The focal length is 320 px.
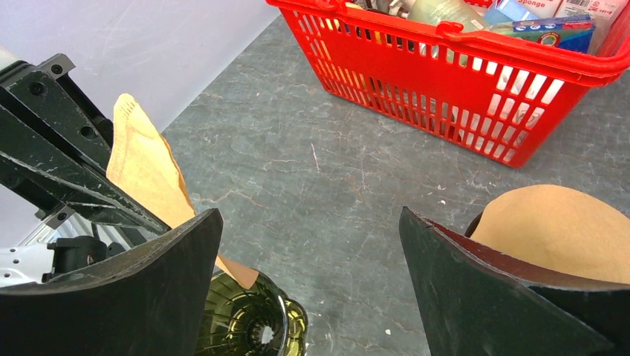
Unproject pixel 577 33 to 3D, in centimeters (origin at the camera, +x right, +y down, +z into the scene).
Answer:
(34.0, -18.7, 40.9)

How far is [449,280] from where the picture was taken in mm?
95

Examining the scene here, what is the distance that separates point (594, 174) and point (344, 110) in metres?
0.400

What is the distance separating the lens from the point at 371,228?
49.5cm

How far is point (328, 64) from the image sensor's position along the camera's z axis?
54.2 centimetres

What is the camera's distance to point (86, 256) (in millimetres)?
461

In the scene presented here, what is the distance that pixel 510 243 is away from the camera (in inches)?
10.20

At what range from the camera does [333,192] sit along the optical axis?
1.782 feet

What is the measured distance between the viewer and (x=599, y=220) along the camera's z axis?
0.727 feet

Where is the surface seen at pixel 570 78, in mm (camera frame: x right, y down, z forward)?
(227, -88, 280)

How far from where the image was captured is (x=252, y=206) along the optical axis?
575mm

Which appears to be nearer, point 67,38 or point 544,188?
point 544,188

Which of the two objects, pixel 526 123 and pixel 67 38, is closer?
pixel 526 123

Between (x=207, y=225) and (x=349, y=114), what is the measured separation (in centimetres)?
51.8

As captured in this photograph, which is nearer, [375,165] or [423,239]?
[423,239]

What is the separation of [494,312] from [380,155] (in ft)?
1.614

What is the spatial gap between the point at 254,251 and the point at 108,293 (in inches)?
18.80

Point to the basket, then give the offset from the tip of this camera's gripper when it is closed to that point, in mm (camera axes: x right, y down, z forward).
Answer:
(446,81), offset (168, -139, 250)
